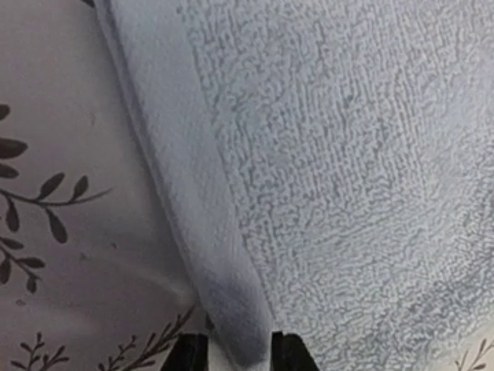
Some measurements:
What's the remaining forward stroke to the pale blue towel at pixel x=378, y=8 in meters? Approximately 0.046 m.
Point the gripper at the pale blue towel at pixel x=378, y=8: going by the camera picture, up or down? Up.
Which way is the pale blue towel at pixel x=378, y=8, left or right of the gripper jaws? Right.
